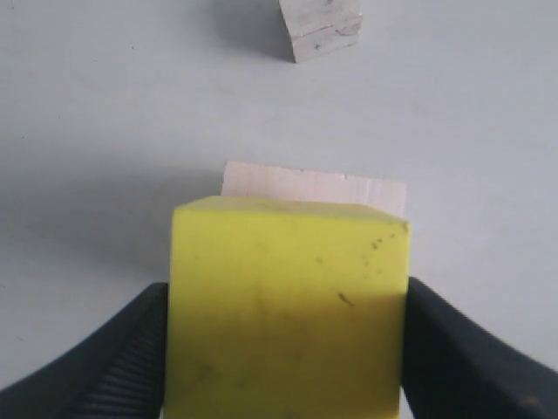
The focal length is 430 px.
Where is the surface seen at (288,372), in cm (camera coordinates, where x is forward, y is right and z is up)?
(9.9, 0.2, -4.0)

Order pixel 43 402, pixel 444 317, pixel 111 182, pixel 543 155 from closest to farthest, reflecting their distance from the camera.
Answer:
pixel 43 402
pixel 444 317
pixel 543 155
pixel 111 182

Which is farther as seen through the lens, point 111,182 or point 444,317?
point 111,182

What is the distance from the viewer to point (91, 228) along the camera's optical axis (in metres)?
0.278

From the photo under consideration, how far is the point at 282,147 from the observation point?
0.268 metres

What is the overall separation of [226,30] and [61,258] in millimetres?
180

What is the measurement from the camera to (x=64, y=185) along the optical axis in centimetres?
28.1

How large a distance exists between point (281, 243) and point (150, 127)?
20.4 centimetres

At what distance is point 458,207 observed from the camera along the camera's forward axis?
0.256 meters

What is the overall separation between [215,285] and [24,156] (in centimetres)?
24.5

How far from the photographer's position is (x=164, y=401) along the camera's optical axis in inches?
3.85

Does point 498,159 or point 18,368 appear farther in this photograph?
point 18,368

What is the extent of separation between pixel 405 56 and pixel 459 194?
0.089m

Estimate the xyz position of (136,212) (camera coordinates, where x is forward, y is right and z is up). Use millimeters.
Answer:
(275, -90, -11)

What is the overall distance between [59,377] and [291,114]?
0.217 metres

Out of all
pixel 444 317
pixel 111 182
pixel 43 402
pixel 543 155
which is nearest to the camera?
pixel 43 402

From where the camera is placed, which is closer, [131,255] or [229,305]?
[229,305]

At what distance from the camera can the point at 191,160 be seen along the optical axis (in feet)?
0.896

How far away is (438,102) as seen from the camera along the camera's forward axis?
25.9 centimetres

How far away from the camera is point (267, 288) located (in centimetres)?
9.8

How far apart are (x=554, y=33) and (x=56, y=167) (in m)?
0.317

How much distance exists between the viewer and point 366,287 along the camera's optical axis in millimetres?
98

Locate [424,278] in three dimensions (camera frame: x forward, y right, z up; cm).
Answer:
(25.6, 8.7, -4.9)
